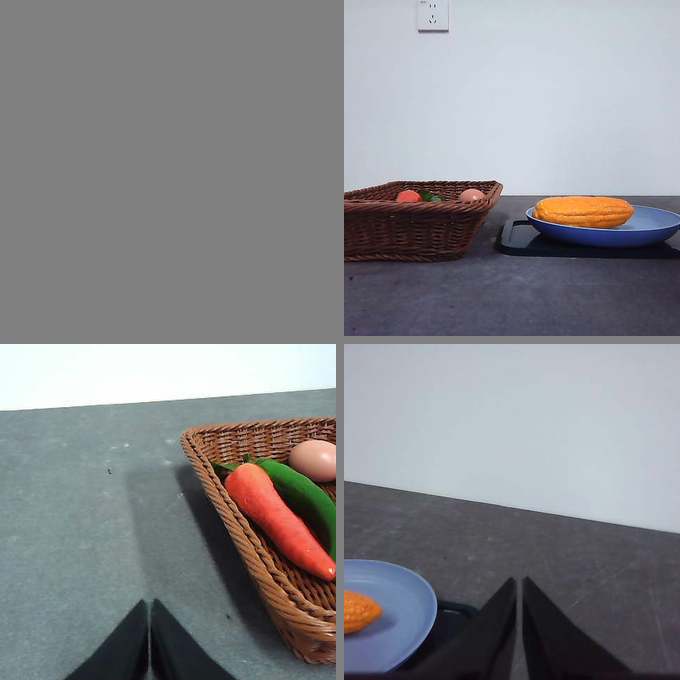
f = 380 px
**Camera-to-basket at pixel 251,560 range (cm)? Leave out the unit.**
23.5

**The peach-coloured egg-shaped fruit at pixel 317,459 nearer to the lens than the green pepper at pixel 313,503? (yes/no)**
No.

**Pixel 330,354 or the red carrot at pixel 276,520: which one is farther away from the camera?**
pixel 330,354

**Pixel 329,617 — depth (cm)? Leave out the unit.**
19.3

